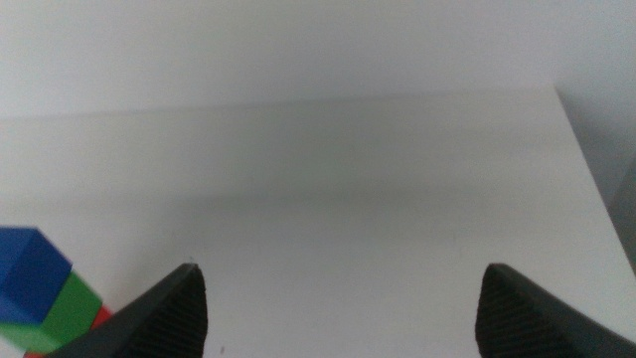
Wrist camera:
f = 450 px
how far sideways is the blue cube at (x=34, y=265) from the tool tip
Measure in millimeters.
left: 213 mm

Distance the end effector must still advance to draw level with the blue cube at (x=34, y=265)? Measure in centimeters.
18.4 cm

